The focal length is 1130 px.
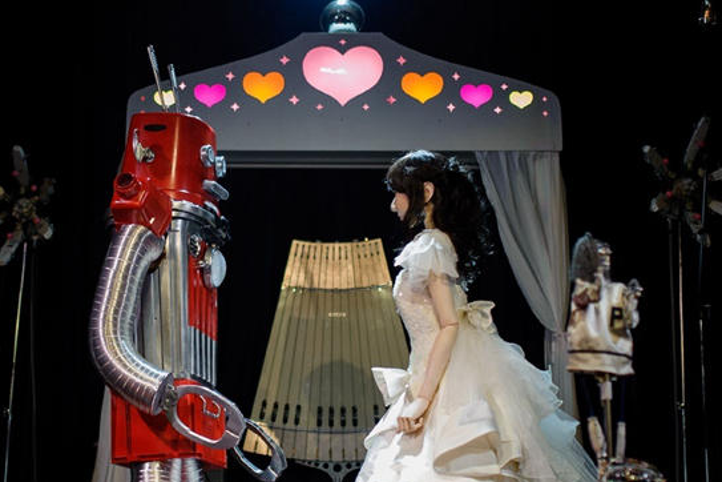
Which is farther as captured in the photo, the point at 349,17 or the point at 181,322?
the point at 349,17

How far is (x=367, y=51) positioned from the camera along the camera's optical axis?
5.67 m

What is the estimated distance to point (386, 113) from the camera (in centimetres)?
556

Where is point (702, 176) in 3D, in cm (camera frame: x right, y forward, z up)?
(147, 503, 28)

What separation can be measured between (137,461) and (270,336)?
2.32m

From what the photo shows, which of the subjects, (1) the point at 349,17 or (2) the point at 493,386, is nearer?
(2) the point at 493,386

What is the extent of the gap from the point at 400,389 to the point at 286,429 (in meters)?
1.78

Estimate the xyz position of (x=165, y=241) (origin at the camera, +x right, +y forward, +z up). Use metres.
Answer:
(-0.61, 3.52, 0.00)

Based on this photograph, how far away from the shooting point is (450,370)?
359cm

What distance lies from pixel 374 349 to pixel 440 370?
6.37 ft

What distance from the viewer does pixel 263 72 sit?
5609mm

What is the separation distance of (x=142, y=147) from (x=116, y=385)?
0.78 metres

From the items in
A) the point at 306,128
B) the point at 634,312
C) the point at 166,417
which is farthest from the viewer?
the point at 306,128

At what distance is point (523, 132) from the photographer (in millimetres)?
5587

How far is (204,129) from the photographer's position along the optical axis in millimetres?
3727

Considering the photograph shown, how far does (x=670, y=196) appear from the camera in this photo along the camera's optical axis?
14.4 ft

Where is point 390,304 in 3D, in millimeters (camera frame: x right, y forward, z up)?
(140, 5507, -305)

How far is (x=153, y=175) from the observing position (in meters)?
3.57

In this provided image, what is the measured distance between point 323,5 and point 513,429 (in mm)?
3435

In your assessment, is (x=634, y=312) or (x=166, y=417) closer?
(x=634, y=312)

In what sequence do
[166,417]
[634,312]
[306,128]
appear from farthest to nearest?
[306,128] → [166,417] → [634,312]

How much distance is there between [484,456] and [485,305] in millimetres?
580

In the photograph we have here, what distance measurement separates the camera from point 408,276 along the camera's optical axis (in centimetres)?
366
